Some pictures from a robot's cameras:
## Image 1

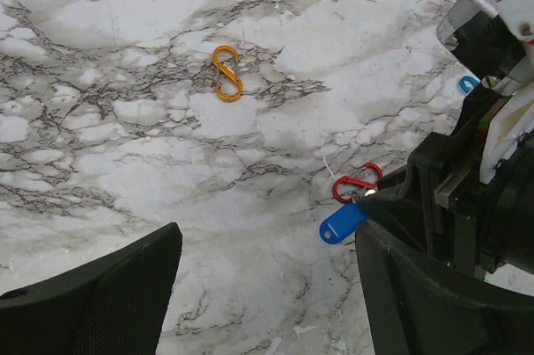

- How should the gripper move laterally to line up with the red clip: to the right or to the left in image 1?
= right
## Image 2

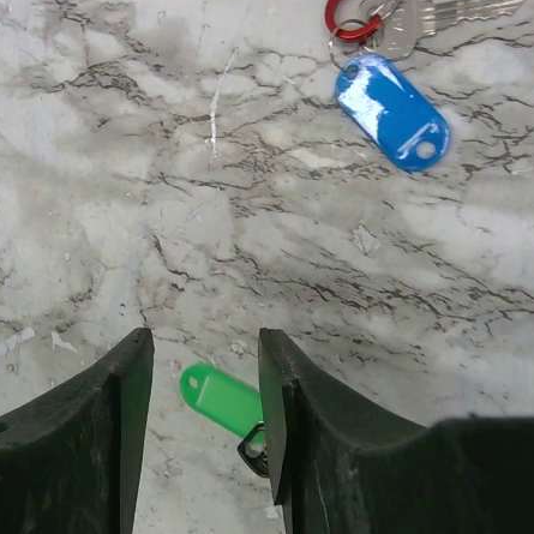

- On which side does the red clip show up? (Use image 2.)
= right
